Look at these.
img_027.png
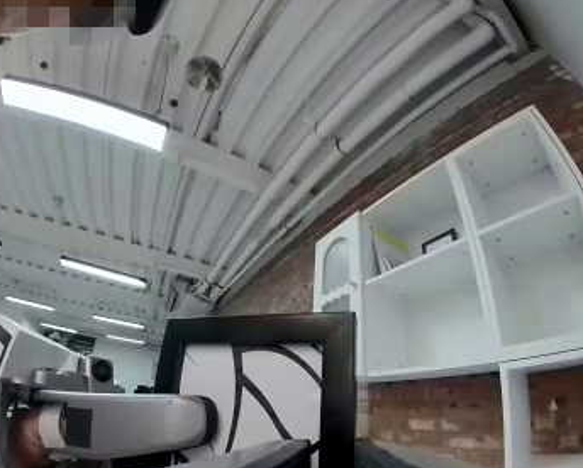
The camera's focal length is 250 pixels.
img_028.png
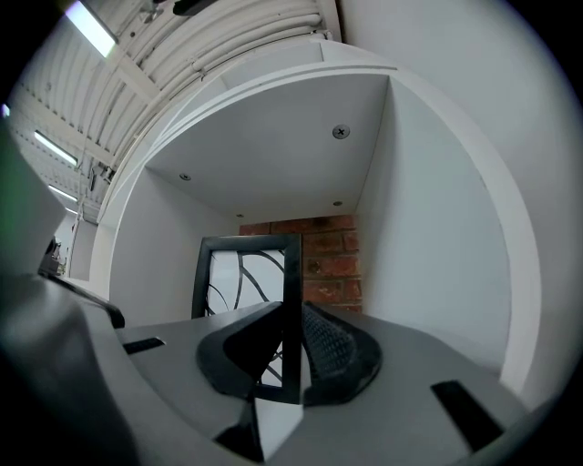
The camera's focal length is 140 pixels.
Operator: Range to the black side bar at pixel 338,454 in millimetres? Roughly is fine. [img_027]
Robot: 82 millimeters
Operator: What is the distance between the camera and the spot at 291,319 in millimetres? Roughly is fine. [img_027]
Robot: 121 millimeters
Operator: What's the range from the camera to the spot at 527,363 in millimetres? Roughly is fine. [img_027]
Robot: 309 millimeters
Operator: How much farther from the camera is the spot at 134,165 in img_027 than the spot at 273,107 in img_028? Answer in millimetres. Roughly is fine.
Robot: 2026 millimeters
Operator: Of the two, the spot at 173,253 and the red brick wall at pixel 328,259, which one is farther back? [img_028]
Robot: the red brick wall at pixel 328,259
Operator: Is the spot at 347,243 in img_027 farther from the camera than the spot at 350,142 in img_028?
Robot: yes
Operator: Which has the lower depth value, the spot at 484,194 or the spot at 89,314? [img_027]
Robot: the spot at 484,194
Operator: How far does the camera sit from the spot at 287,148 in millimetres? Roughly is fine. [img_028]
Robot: 111 millimeters
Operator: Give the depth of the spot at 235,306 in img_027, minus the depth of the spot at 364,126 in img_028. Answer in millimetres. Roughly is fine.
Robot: 2996 millimeters
